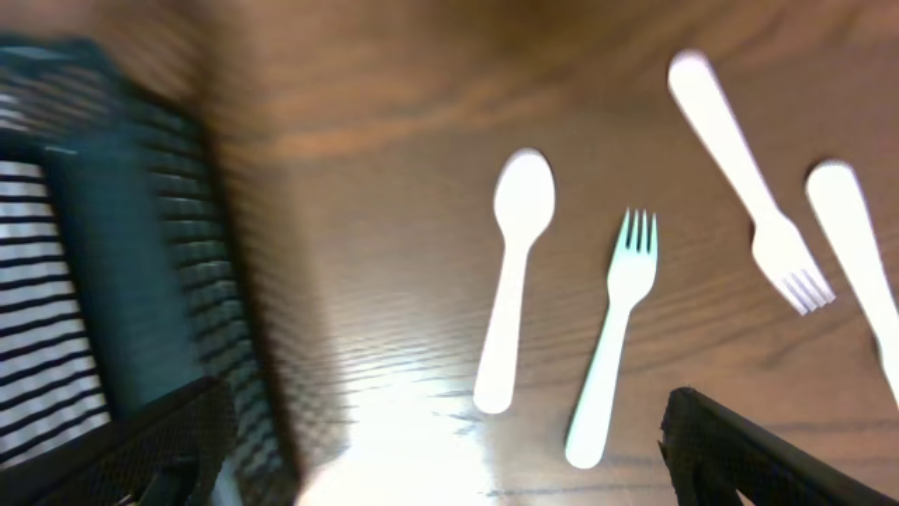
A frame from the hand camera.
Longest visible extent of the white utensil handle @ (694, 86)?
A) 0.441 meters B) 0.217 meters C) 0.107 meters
C

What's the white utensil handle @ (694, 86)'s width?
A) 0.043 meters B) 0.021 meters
B

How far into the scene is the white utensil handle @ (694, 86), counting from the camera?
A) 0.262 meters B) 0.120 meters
A

